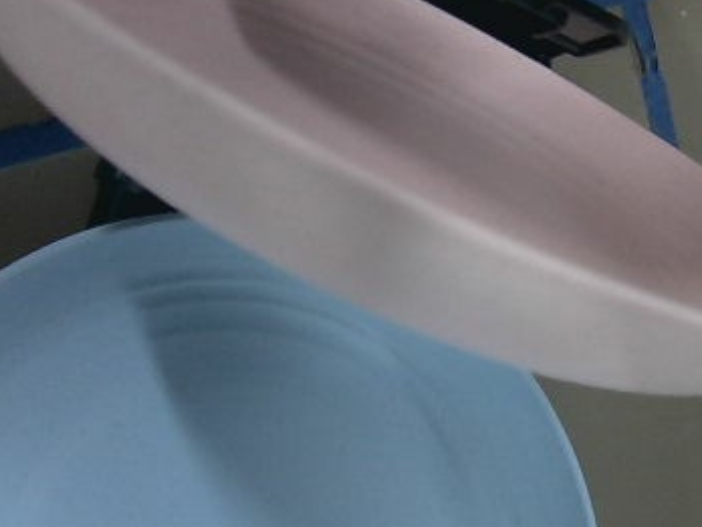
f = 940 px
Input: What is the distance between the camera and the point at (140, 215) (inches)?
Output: Looks like 10.3 in.
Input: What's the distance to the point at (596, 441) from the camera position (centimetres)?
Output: About 32.7 cm.
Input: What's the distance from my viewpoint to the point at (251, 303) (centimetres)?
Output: Roughly 26.8 cm from the viewpoint.
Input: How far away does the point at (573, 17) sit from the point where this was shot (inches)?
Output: It's 11.4 in away.
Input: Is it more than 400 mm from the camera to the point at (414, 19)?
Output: no
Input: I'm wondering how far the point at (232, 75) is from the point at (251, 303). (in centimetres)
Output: 6.6 cm or so.
